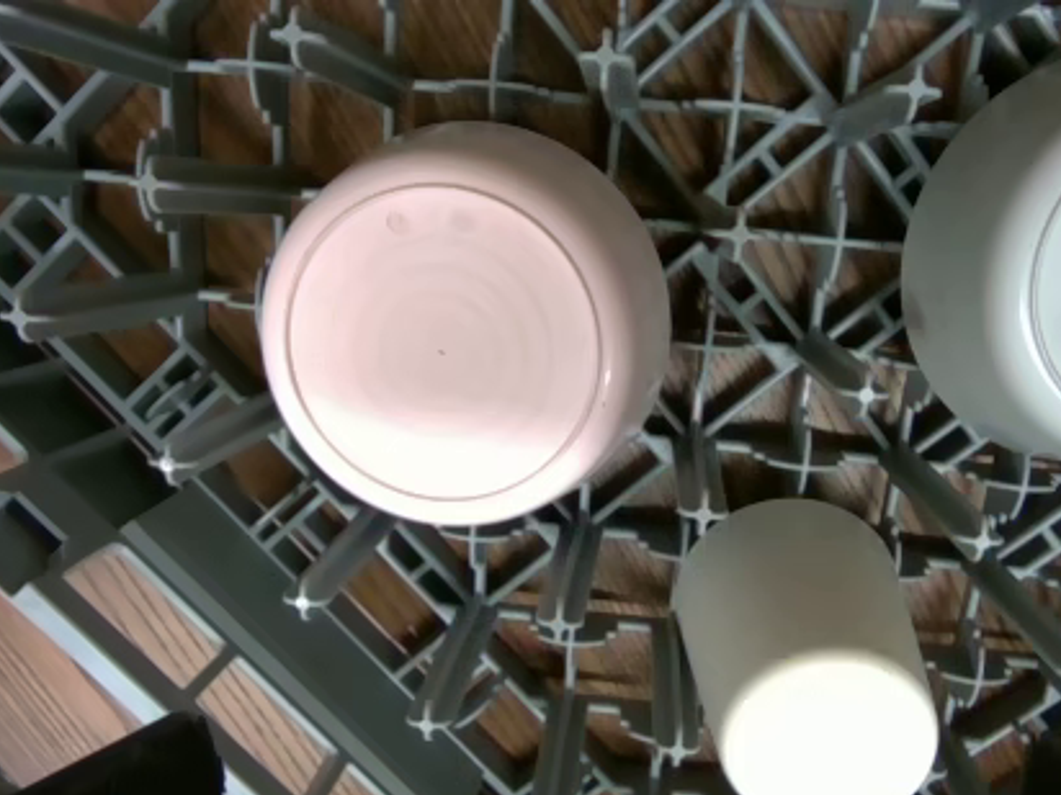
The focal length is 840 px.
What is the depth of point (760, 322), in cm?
28.6
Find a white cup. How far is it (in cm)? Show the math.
Location: (469, 317)
Edge pixels: (337, 181), (594, 469)
Size in pixels = √((594 − 337)² + (469 − 181)²) = 386 px
True size ≈ 9.5 cm
Depth = focal length × true size / size in pixels = 840 × 9.5 / 386 = 20.7 cm
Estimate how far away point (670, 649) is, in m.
0.302
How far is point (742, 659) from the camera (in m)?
0.222
